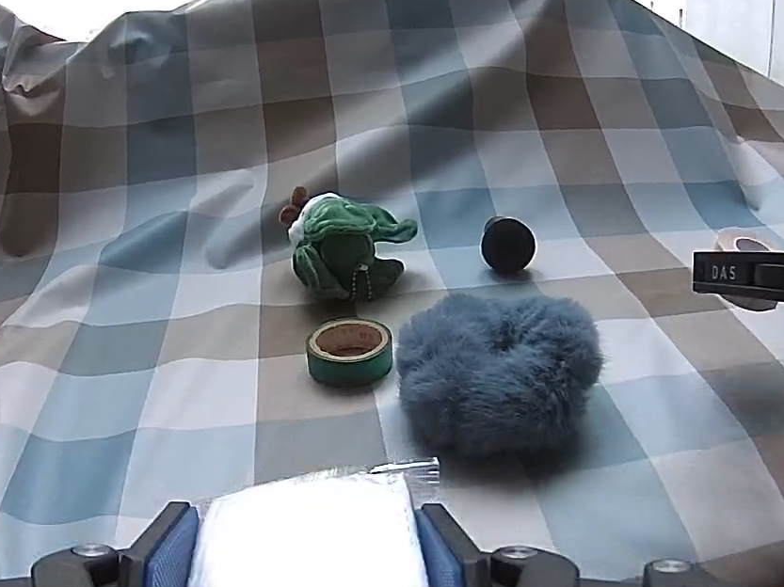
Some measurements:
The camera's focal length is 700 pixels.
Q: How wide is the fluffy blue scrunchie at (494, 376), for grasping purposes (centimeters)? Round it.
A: Around 10 cm across.
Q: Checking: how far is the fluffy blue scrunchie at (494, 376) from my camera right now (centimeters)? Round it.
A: Looks like 31 cm.
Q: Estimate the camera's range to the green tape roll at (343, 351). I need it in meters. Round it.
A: Depth: 0.40 m.
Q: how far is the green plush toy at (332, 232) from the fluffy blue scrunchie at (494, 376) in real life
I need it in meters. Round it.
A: ~0.17 m
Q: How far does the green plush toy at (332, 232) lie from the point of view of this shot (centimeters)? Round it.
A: I'd estimate 43 cm.
